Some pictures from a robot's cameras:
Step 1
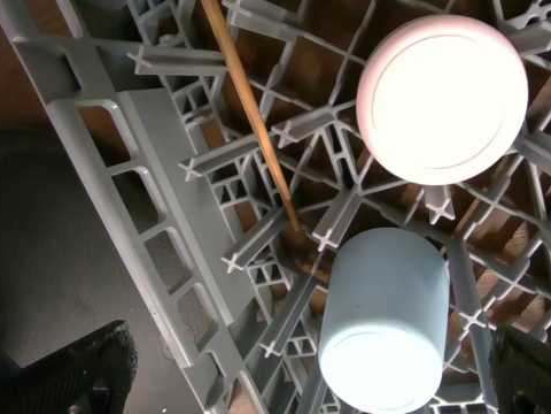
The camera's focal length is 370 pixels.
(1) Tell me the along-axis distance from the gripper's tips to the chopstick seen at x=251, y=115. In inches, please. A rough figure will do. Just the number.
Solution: 6
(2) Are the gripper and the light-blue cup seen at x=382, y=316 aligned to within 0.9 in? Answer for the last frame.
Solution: No
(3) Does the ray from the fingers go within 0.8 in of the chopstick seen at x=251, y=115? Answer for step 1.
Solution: No
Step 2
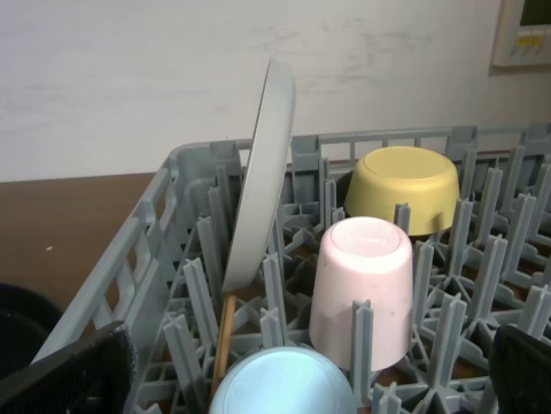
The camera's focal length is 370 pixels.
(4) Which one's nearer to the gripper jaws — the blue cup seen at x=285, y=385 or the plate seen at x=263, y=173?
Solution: blue cup
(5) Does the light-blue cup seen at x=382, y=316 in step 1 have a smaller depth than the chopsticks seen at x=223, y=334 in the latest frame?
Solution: Yes
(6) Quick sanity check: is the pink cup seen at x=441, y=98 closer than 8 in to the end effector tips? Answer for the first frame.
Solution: Yes
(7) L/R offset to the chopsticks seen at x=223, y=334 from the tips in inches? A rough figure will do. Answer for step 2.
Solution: 3 to the left
